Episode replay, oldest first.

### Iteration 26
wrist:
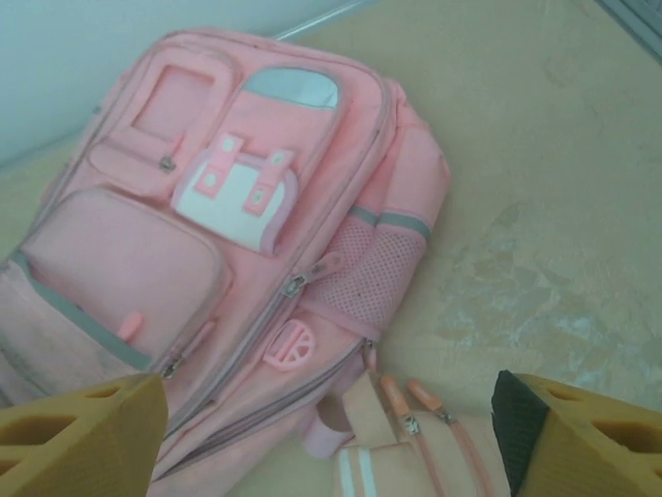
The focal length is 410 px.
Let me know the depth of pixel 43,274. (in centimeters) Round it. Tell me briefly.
The depth is 34 cm.
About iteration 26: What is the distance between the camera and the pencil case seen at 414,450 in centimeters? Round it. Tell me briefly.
25 cm, roughly.

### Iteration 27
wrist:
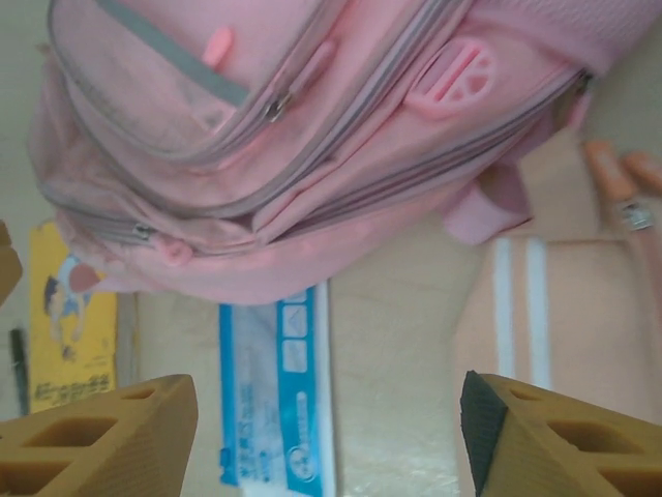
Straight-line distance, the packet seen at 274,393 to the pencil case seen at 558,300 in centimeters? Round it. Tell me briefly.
They're about 17 cm apart.
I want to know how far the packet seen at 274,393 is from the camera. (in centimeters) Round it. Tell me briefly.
The camera is 25 cm from the packet seen at 274,393.
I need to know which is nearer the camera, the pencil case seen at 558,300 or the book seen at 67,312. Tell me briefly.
Should be the pencil case.
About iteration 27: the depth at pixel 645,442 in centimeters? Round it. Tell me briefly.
6 cm or so.
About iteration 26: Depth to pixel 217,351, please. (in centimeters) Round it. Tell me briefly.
26 cm from the camera.
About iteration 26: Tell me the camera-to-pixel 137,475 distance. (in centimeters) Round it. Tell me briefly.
8 cm, roughly.
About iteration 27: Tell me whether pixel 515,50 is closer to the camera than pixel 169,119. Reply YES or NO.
YES
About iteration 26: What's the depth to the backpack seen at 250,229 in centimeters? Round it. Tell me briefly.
30 cm or so.
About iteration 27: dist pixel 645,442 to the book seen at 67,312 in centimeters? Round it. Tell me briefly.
I get 40 cm.
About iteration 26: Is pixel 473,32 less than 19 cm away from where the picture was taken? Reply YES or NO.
NO
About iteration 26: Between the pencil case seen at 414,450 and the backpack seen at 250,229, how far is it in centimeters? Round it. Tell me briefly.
~19 cm
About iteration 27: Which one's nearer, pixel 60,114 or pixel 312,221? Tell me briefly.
Pretty sure it's pixel 312,221.
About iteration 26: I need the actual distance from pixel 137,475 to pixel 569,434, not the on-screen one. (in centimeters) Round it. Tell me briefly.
About 8 cm, straight-line.
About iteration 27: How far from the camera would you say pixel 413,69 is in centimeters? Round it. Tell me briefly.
I'd estimate 16 cm.
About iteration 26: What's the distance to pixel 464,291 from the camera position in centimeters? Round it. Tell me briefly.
It's about 30 cm away.
